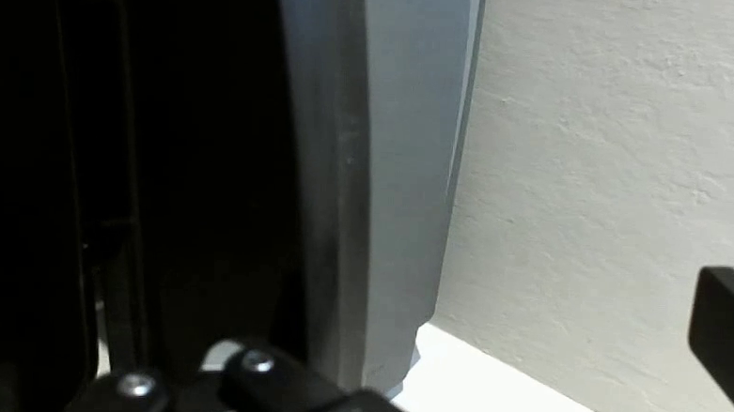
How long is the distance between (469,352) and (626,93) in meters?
0.28

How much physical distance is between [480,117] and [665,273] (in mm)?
202

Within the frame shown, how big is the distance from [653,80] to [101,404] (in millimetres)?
491

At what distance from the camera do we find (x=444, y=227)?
0.58 metres

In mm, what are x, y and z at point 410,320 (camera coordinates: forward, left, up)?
(570, -36, -96)

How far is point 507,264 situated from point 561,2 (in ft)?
0.76

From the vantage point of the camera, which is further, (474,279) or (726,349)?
(474,279)

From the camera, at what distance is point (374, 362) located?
0.55 metres

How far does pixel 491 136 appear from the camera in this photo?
1.992 feet

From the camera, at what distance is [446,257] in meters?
0.67

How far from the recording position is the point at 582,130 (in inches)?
21.67

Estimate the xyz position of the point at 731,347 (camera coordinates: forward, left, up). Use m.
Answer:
(0.142, -0.076, -0.030)

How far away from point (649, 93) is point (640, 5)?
0.06 meters

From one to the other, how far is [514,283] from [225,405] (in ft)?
1.77

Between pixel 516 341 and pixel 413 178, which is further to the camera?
pixel 516 341

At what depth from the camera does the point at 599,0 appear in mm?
521

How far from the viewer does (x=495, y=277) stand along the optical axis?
63.7 centimetres

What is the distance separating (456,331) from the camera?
68.5 cm

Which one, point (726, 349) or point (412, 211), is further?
point (412, 211)

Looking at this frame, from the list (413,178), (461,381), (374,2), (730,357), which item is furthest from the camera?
(461,381)

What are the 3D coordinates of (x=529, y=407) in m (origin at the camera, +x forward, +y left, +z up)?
(0.593, -0.142, -0.177)

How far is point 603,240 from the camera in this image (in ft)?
1.83

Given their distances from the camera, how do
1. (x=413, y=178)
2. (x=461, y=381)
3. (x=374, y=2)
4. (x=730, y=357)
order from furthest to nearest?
1. (x=461, y=381)
2. (x=413, y=178)
3. (x=374, y=2)
4. (x=730, y=357)
